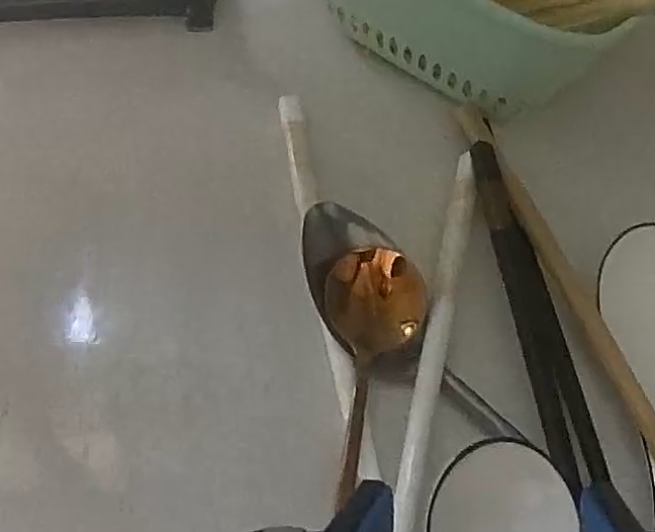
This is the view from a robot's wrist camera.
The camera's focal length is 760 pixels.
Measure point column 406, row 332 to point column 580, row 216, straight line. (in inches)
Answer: 4in.
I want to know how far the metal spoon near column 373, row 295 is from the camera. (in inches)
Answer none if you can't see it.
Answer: 9in.
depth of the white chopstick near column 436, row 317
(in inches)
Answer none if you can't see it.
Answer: 9in.
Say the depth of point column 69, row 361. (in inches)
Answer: 8in.
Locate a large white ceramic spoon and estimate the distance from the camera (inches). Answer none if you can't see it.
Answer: none
